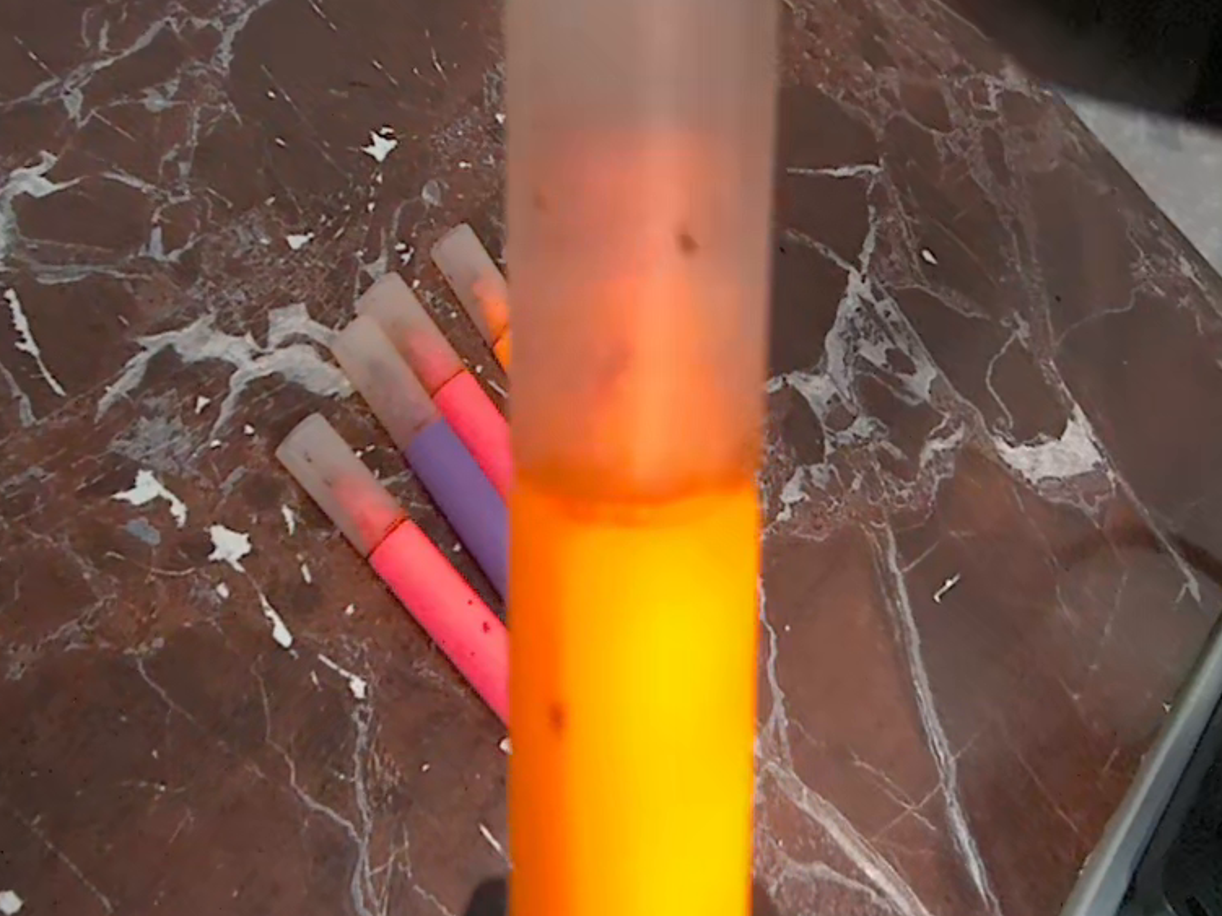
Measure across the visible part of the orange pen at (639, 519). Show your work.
Actual span ≈ 1.4 cm
Edges: (511, 519), (759, 519)
Apparent span = 759 - 511 = 248 px
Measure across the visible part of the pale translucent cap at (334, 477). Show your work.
Actual span ≈ 3.5 cm
Edges: (294, 430), (385, 536)
Apparent span = sqrt((385 - 294)^2 + (536 - 430)^2) = 140 px
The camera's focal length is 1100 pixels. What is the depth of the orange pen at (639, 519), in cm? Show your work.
Depth = focal length * actual span / apparent span = 1100 * 1.4 / 248 = 6.2 cm
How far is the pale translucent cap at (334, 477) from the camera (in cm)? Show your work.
Depth = focal length * actual span / apparent span = 1100 * 3.5 / 140 = 27.5 cm
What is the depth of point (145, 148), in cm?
32.6
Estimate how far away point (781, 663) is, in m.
0.333
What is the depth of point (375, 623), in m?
0.283
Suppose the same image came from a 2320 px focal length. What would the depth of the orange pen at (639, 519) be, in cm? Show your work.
Depth = focal length * actual span / apparent span = 2320 * 1.4 / 248 = 13.1 cm
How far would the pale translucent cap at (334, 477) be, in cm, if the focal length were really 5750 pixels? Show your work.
Depth = focal length * actual span / apparent span = 5750 * 3.5 / 140 = 143.8 cm
